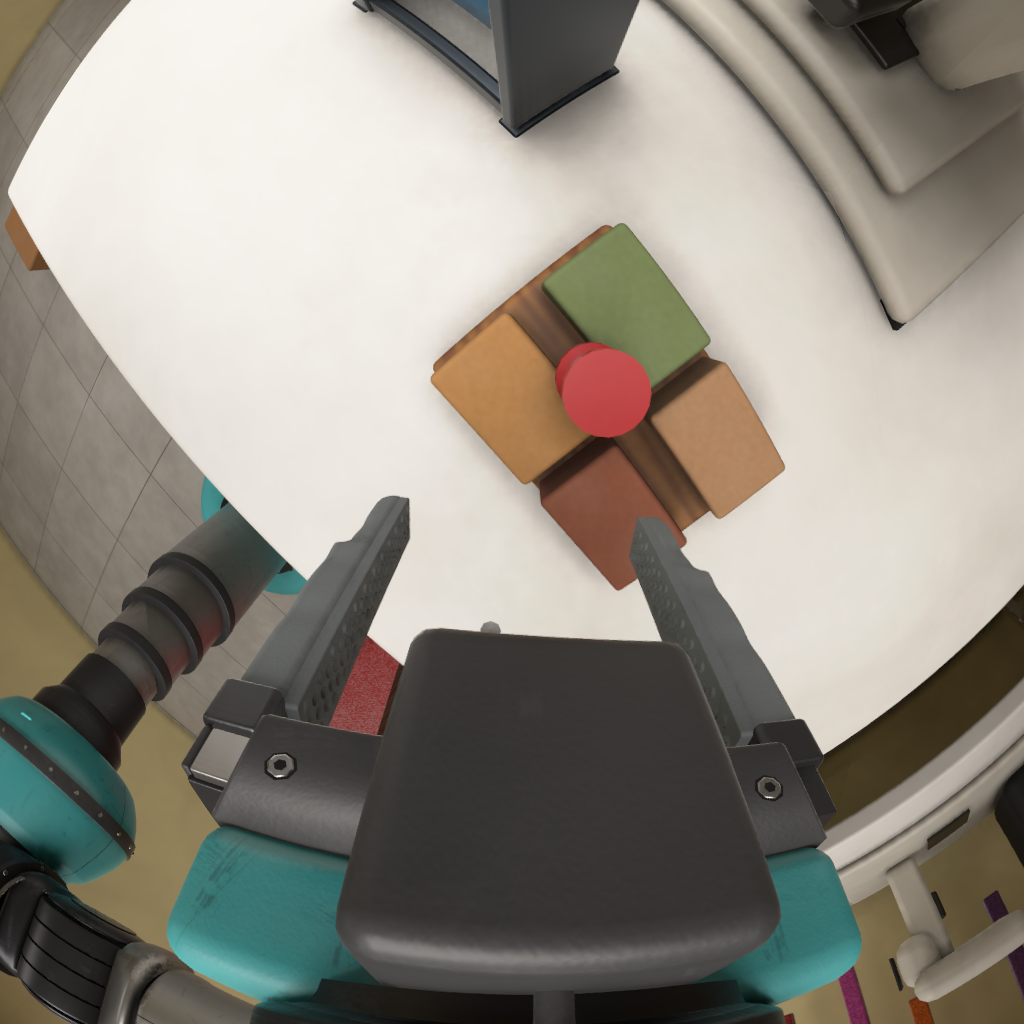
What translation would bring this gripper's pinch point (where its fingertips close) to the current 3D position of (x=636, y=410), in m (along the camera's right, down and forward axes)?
(0.057, -0.056, 0.054)

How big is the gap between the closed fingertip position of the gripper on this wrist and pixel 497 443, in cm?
13.3

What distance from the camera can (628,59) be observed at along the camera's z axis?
224 mm

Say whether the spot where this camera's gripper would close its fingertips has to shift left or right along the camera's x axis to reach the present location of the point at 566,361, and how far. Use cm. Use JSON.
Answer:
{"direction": "right", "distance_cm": 2.8}

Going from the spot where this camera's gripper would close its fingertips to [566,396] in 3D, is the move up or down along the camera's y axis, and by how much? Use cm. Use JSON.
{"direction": "up", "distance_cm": 6.1}

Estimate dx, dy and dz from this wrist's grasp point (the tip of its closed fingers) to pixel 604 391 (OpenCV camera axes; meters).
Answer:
(0.041, -0.064, 0.051)

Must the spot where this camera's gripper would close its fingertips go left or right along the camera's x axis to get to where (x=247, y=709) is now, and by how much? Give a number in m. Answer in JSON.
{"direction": "left", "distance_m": 0.049}

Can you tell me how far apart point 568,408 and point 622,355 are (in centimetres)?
3.7

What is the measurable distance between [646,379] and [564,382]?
1.59 inches

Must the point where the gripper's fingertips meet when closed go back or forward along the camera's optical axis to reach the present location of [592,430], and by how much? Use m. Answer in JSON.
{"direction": "forward", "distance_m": 0.059}

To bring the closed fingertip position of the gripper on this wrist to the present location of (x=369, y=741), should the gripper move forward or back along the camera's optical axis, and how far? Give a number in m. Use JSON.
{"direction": "back", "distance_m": 0.111}

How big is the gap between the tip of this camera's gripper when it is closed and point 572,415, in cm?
8.1

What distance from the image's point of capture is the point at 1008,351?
28.2 centimetres

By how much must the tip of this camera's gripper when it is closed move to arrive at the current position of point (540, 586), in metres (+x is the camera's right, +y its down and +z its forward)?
(0.021, 0.058, 0.233)

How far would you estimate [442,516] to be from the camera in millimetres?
377

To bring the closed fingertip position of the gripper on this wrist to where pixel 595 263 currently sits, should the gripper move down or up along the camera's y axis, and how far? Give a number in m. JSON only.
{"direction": "up", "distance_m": 0.150}

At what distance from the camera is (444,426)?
347mm

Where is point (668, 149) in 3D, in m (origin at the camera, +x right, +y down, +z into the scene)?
(0.112, -0.260, 0.255)

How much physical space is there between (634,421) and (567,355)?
6.4 centimetres

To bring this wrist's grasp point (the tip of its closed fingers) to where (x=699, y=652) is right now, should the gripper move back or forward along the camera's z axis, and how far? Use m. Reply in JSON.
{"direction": "back", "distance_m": 0.069}
